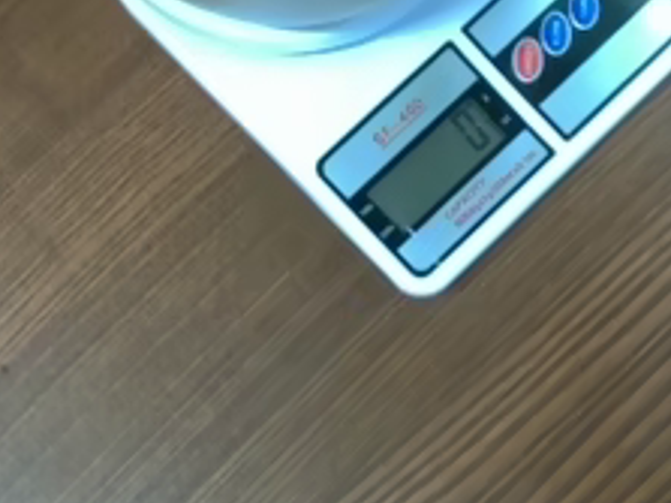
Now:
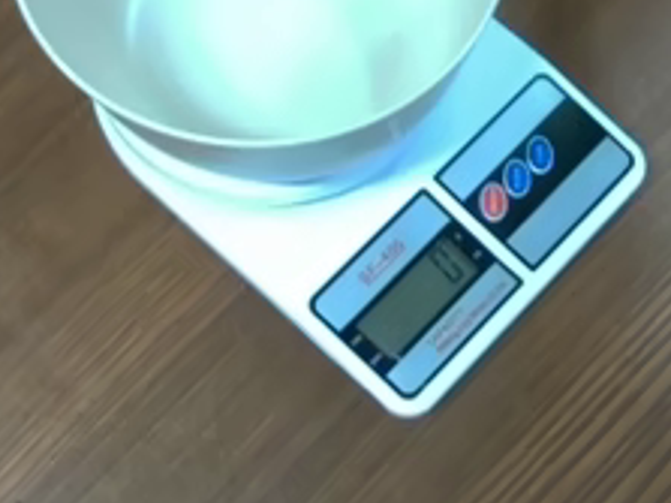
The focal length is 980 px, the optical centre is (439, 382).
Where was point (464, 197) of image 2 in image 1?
[495, 52]
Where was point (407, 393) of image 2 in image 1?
[420, 270]
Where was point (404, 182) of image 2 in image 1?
[429, 32]
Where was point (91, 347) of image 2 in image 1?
[84, 204]
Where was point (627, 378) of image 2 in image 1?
[663, 265]
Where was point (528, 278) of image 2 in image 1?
[560, 149]
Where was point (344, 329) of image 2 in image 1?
[354, 197]
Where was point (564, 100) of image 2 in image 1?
out of view
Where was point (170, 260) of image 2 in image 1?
[170, 111]
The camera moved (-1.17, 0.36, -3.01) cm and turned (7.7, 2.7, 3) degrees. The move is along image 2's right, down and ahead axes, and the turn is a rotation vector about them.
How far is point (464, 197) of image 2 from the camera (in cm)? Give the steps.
Same point in image 1: (495, 52)
Lens distortion: small
Without the rotation = (495, 52) rotated by (-7.7, -2.7, -3) degrees = (434, 192)
Parallax in x = 434 - 464 = -30 px
Pixels from centre = 434 - 439 = -5 px
Depth = (focal length * move right - pixels from centre * move ahead) / parallax = (980 * (-1.17) - (-5) * (-3.01)) / (-30) = (-1146.6 - 15.05) / (-30) = -1161.65 / (-30) = 38.7 cm
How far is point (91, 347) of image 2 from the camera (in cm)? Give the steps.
Same point in image 1: (84, 204)
Lens distortion: small
Without the rotation = (84, 204) rotated by (-7.7, -2.7, -3) degrees = (31, 356)
Parallax in x = 31 - 91 = -60 px
Pixels from centre = 31 - 439 = -408 px
Depth = (focal length * move right - pixels from centre * move ahead) / parallax = (980 * (-1.17) - (-408) * (-3.01)) / (-60) = (-1146.6 - 1228.08) / (-60) = -2374.68 / (-60) = 39.6 cm
